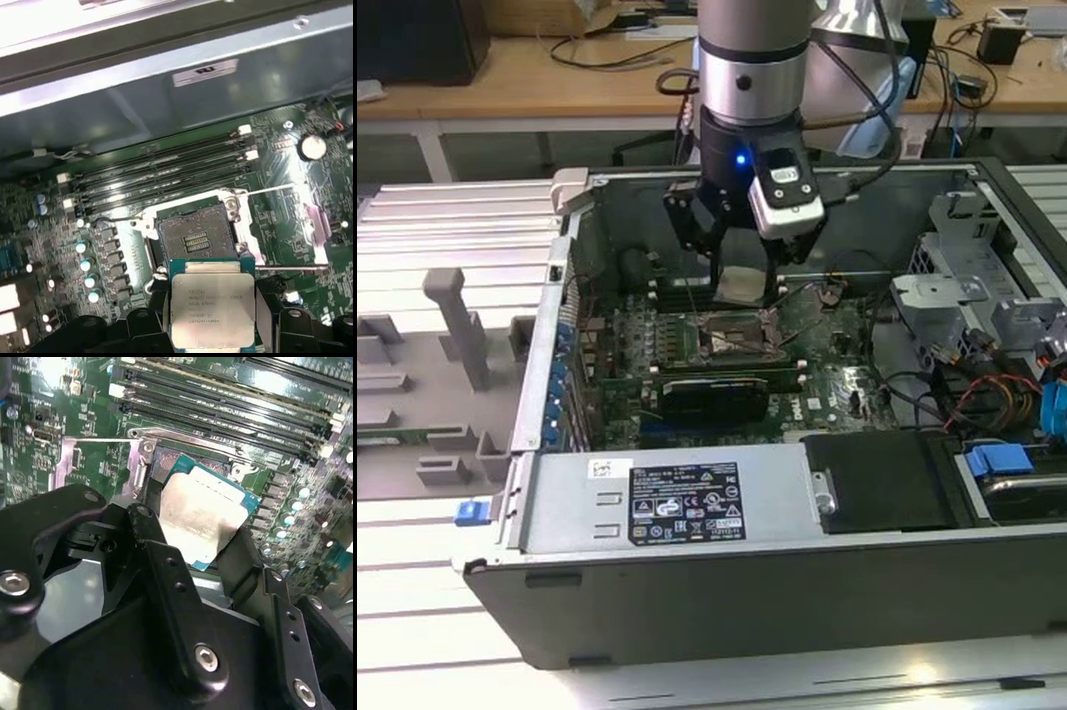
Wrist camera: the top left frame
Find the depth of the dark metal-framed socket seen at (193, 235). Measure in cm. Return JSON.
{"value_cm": 23.9}

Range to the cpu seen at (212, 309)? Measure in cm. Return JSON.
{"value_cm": 14.7}

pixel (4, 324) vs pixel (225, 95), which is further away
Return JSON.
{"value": "pixel (4, 324)"}

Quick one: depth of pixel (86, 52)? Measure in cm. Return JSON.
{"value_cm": 9.6}

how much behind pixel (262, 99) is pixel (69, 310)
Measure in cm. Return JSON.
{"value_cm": 3.7}

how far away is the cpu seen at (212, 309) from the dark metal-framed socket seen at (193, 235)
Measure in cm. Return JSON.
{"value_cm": 9.4}

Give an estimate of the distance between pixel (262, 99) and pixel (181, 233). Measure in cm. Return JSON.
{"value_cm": 12.2}

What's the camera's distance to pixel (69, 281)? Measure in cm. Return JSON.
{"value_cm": 24.7}

